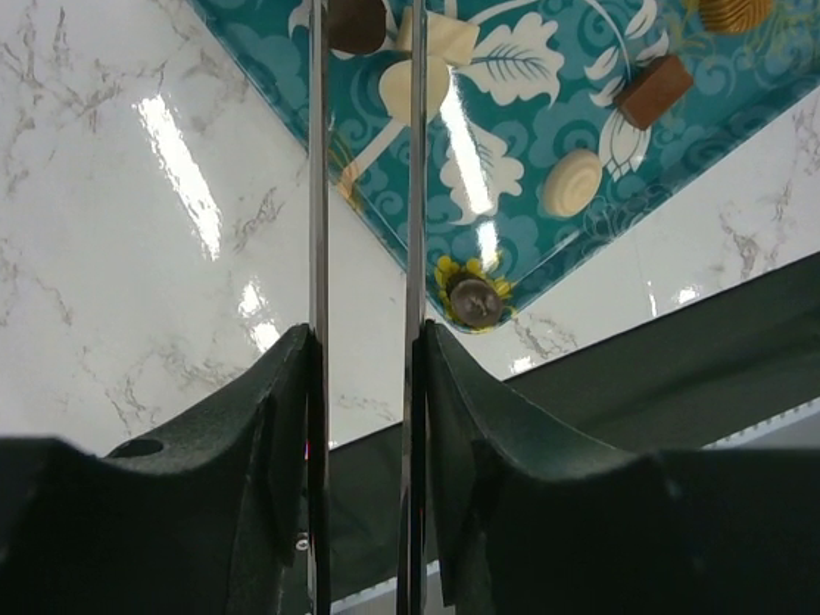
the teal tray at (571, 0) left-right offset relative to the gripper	Right by 0.101 meters
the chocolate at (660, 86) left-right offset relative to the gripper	Right by 0.149 meters
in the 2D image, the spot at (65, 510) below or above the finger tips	Below
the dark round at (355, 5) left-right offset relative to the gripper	Left by 0.005 meters
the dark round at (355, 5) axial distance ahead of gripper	0.166 meters
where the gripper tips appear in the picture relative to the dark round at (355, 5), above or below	Below
